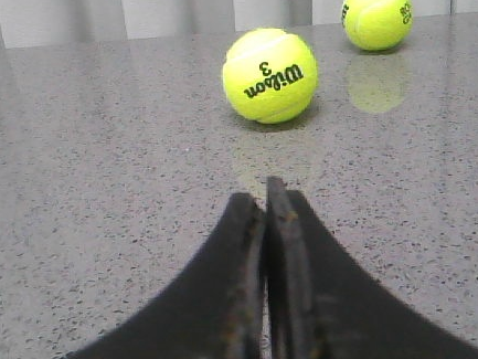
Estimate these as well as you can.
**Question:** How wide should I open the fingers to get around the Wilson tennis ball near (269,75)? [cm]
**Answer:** 6.8 centimetres

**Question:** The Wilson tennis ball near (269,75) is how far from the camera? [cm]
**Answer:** 37.2 centimetres

